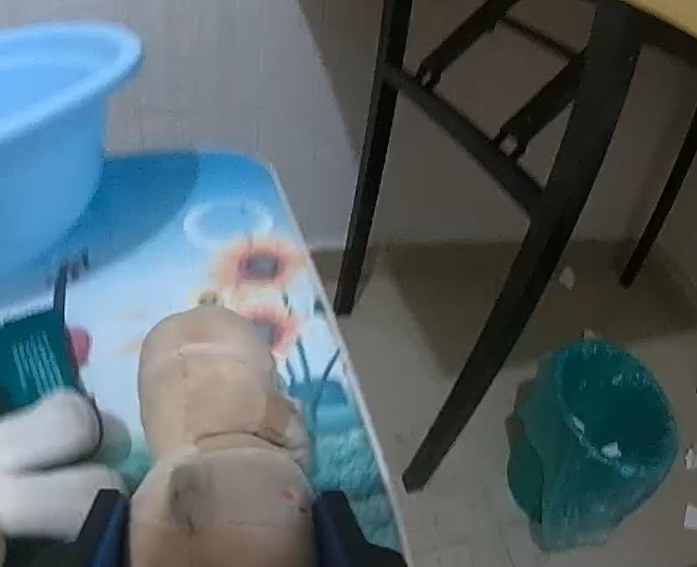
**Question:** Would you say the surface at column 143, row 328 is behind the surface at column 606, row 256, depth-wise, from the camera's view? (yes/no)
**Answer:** No.

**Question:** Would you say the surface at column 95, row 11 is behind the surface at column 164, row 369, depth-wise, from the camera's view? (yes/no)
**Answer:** Yes.

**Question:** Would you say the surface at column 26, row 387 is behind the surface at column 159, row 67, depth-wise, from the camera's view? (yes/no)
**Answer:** No.

